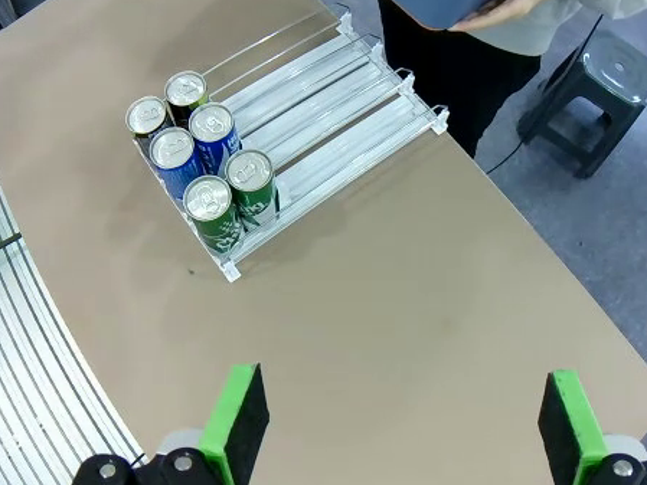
Input: Hey, how wide's the green can at pixel <248, 171> in centimeters?
Output: approx. 4.7 centimeters
Input: Need to know the nearer one: the green can at pixel <248, 171> or the rack at pixel <319, 104>.
Output: the green can
